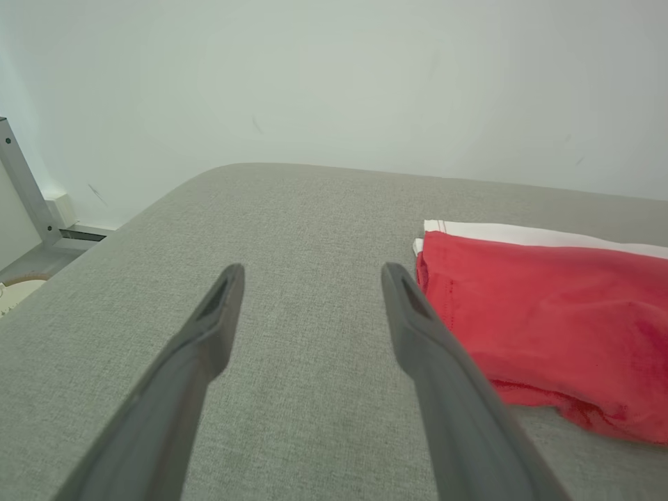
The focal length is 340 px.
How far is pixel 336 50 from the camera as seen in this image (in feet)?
1.917

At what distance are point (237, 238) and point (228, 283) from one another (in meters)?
0.237

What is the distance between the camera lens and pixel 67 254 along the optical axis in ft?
2.611

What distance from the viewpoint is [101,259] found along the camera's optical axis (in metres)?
0.312

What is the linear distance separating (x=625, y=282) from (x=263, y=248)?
0.278m

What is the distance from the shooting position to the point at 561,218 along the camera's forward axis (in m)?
0.367

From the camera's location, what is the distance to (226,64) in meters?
0.622

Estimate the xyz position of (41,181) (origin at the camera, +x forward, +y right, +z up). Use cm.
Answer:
(83.3, -78.0, 18.7)

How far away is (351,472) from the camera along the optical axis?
0.551 ft

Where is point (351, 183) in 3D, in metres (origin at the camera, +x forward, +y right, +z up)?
(0.446, 0.022, 0.087)

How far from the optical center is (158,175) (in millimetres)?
761

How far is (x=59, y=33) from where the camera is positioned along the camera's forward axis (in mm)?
642

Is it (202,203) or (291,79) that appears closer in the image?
(202,203)

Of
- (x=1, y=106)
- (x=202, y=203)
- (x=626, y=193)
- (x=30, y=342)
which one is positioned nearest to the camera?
(x=30, y=342)

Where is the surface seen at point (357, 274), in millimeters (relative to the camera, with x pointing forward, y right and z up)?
(278, 18, -20)

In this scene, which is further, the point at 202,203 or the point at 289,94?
the point at 289,94

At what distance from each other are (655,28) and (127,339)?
2.523 ft

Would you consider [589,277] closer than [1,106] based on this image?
Yes

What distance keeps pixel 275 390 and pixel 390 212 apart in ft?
0.744

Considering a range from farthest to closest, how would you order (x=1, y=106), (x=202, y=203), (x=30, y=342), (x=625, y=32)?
(x=1, y=106)
(x=625, y=32)
(x=202, y=203)
(x=30, y=342)

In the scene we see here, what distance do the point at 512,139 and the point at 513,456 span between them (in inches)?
25.75

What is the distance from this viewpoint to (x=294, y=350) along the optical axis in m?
0.221

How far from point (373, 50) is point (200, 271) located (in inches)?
19.30
